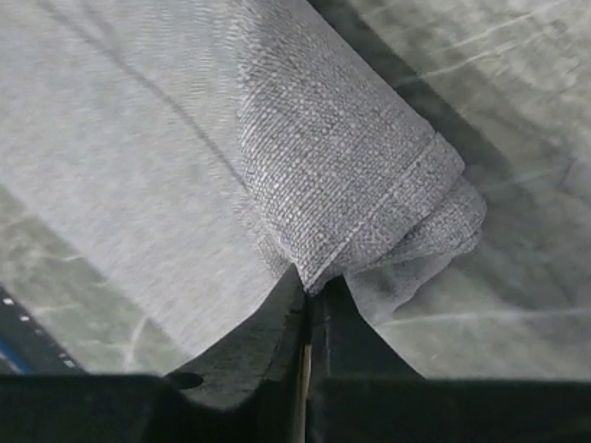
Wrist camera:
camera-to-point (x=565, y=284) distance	5.8 inches
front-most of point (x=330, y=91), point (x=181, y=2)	point (x=330, y=91)
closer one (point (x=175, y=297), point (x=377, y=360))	point (x=377, y=360)
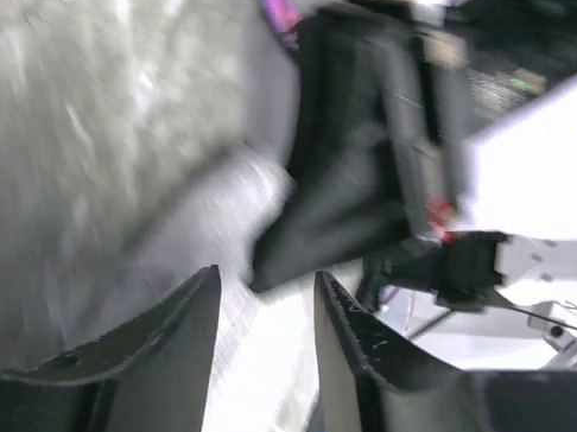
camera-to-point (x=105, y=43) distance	5.0 inches
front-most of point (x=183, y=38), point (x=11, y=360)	point (x=11, y=360)
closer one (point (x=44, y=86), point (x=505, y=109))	point (x=44, y=86)
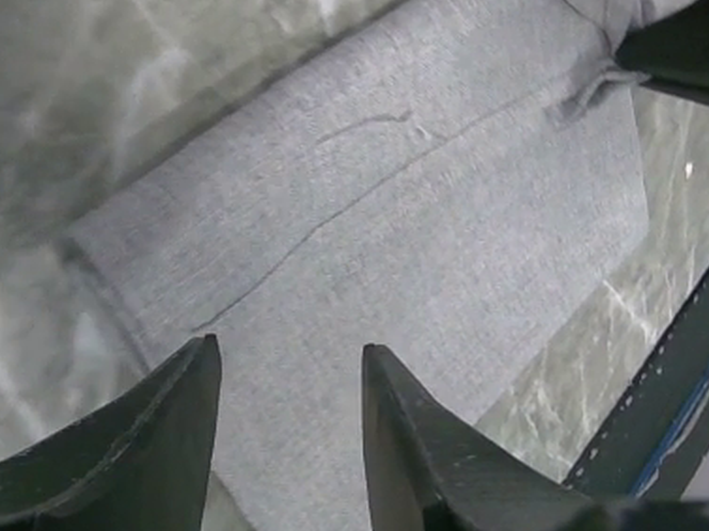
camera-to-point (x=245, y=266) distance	9.7 inches
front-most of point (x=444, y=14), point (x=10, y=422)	point (x=10, y=422)
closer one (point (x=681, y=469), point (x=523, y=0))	point (x=523, y=0)
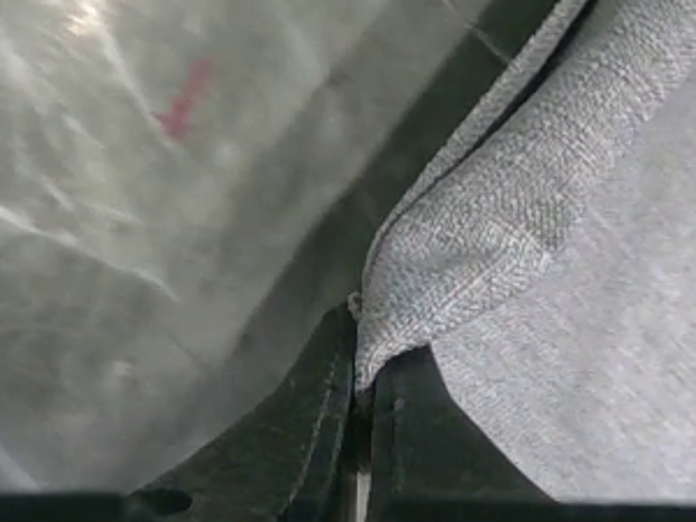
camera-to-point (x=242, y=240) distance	6.6 inches
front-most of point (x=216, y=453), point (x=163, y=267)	point (x=216, y=453)
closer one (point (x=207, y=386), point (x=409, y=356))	point (x=409, y=356)
